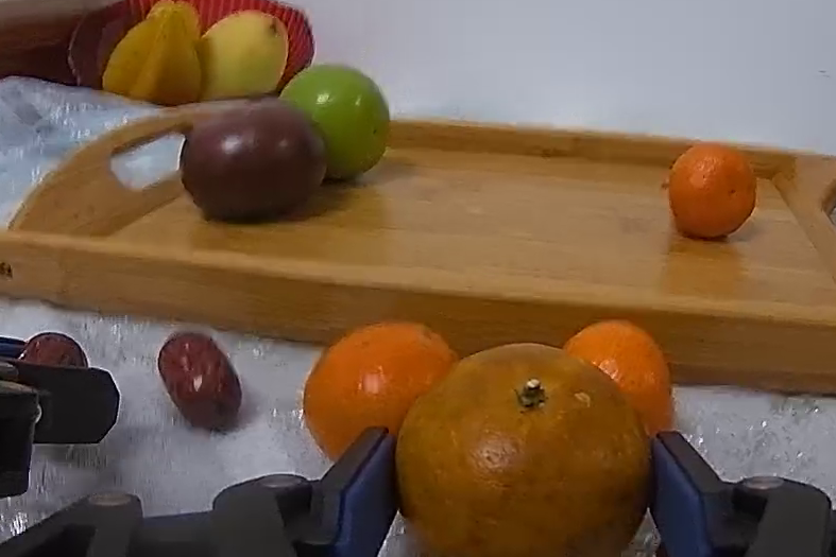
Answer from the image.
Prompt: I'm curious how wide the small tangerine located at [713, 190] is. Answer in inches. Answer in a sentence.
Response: A grasp on the small tangerine located at [713, 190] requires a jaw opening of about 1.5 inches.

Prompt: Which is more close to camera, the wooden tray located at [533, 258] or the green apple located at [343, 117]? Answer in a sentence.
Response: When the wooden tray located at [533, 258] and the green apple located at [343, 117] are compared by distance to the camera, the closer is the wooden tray.

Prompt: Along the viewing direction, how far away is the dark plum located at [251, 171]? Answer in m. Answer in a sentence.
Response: The range from the camera to the dark plum located at [251, 171] is 0.314 meters.

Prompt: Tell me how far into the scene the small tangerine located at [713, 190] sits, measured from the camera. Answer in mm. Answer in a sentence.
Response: In this image, the depth of the small tangerine located at [713, 190] is roughly 320 millimeters.

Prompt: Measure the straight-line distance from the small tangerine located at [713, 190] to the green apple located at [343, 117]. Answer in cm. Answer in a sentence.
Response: Going straight from the small tangerine located at [713, 190] to the green apple located at [343, 117] covers 17.8 centimeters.

